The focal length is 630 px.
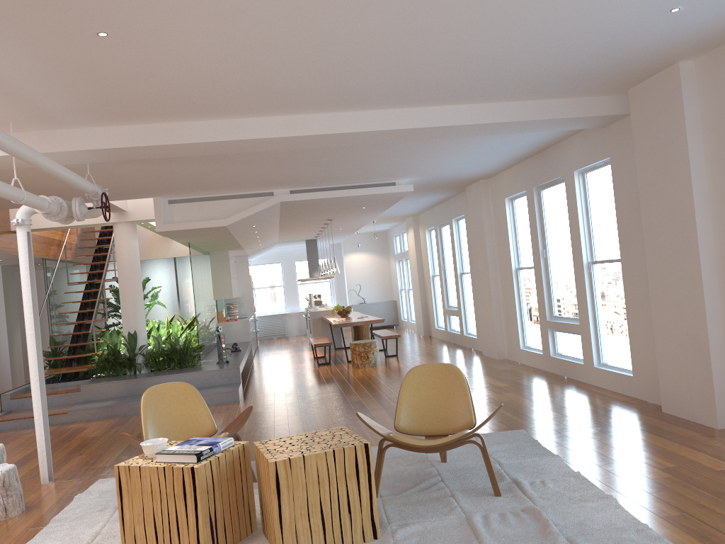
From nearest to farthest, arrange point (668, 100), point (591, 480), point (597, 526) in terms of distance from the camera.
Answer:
point (597, 526)
point (591, 480)
point (668, 100)

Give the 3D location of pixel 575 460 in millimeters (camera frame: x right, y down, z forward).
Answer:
(1474, 1302, 4349)

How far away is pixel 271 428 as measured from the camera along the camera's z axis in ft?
20.7

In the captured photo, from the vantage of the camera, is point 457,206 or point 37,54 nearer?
point 37,54

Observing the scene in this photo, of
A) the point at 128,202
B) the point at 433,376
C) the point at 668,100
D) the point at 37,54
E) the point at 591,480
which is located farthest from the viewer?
the point at 128,202

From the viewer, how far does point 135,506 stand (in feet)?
11.0

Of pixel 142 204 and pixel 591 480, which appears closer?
pixel 591 480

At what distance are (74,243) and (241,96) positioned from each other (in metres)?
8.44

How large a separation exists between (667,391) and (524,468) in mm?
1849

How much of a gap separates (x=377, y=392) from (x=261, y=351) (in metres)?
7.08

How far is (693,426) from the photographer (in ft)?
16.0

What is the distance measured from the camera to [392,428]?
5769 mm

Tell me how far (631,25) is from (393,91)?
170cm

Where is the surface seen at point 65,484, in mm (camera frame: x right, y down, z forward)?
(-2377, 1697, 5025)

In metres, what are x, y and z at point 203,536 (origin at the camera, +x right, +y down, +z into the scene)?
(-0.81, 1.35, 3.20)

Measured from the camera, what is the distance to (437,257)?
41.8 ft

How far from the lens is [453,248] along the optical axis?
456 inches

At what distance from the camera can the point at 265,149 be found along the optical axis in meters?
5.58

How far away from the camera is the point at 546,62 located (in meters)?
4.48

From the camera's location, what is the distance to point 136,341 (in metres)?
8.96

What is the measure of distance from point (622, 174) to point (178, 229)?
5305mm

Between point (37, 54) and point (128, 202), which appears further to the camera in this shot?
point (128, 202)

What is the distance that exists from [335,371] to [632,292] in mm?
5154
